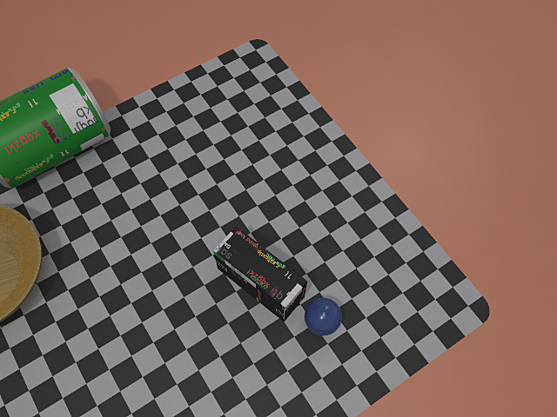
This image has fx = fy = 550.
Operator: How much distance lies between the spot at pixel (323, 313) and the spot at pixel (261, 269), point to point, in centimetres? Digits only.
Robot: 6
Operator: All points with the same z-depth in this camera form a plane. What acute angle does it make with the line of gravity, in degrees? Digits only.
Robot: 64
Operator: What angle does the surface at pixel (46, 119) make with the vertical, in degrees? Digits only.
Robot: 56
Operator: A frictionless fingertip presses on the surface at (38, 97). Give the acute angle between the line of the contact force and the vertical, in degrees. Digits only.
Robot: 1
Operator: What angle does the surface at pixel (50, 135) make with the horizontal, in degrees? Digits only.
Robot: 55
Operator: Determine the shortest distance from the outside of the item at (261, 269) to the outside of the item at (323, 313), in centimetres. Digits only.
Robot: 1
